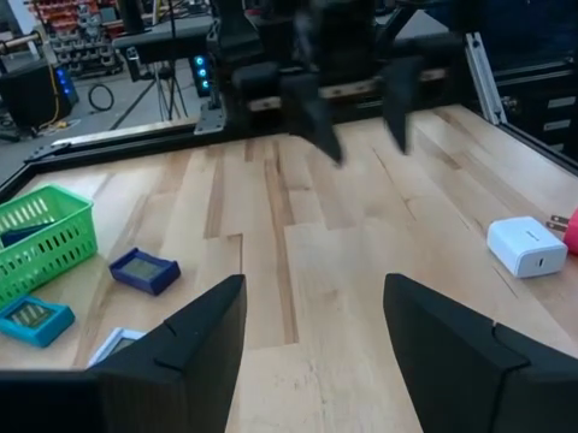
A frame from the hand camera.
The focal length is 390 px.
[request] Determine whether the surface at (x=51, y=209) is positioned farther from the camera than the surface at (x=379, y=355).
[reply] yes
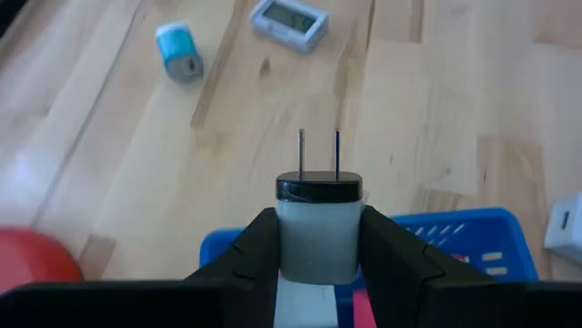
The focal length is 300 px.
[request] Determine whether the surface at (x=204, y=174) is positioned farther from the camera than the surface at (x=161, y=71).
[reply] no
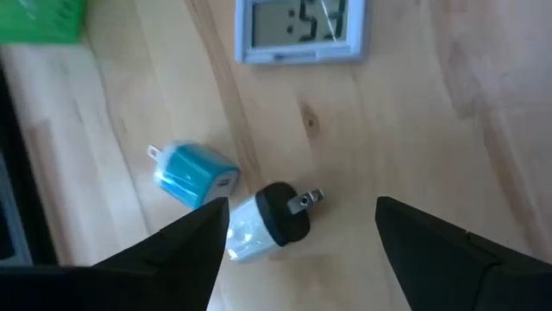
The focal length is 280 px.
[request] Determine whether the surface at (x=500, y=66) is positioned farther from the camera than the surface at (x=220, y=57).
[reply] no
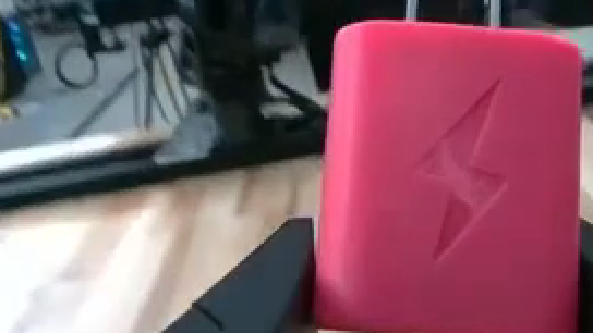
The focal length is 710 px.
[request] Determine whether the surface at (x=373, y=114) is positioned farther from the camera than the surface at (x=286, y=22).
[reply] no
